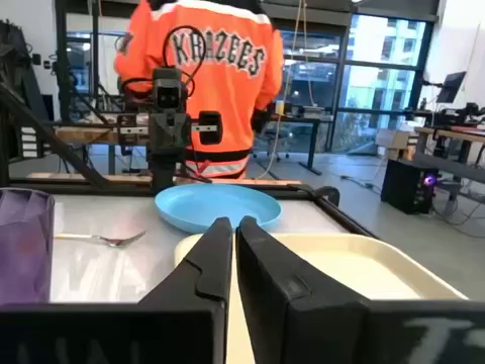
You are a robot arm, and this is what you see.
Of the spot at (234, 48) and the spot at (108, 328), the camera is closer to the spot at (108, 328).
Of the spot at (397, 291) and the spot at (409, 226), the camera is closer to the spot at (397, 291).
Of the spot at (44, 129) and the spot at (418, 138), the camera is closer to the spot at (44, 129).
